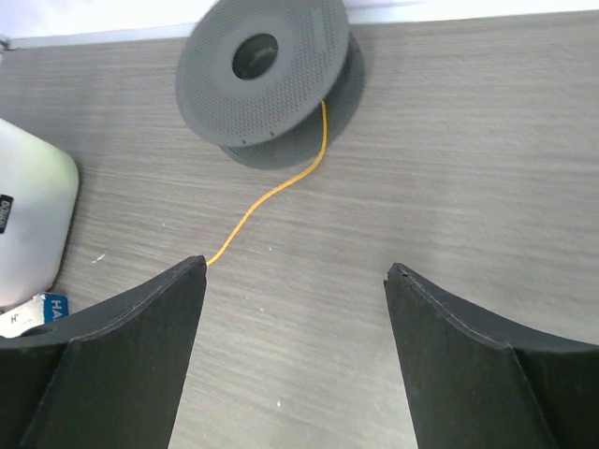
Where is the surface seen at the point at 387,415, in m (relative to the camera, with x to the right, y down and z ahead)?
(0.075, 0.165, 0.314)

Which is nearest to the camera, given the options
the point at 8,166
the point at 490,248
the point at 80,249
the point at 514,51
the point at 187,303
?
the point at 187,303

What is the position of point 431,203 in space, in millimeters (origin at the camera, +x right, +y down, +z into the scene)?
(121, -19, 339)

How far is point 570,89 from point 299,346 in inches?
13.23

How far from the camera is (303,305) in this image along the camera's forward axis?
1.194 ft

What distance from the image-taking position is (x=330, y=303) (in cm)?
35.4

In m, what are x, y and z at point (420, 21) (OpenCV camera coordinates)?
(0.129, -0.219, 0.391)

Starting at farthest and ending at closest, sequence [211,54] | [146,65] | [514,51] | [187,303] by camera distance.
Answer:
[146,65], [211,54], [514,51], [187,303]

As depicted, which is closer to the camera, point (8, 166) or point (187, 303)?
point (187, 303)

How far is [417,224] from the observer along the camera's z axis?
13.37 inches

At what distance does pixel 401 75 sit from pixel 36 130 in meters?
0.59

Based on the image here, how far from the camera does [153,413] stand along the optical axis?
10.0 centimetres

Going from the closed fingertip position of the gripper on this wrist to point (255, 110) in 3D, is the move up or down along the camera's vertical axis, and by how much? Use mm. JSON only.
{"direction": "up", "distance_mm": 128}

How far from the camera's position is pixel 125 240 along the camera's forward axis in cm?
47.3

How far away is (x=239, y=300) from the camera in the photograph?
1.286ft

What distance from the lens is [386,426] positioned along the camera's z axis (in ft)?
1.02

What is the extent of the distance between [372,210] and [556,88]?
0.19 metres

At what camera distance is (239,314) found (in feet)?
1.27

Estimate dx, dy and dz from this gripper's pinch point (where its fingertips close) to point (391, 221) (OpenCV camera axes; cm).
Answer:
(8.9, -2.1, 20.0)

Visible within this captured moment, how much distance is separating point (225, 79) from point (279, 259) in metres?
0.20

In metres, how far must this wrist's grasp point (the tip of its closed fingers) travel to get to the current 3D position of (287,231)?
0.24

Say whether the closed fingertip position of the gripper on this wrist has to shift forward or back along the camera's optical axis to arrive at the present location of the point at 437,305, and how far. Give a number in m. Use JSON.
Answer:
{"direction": "back", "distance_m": 0.052}

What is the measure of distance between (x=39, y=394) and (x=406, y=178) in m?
0.34

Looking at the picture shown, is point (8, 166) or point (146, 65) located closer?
point (8, 166)

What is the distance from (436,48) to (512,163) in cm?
14.4

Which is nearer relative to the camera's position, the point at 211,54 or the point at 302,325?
the point at 302,325

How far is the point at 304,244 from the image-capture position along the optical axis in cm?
37.8
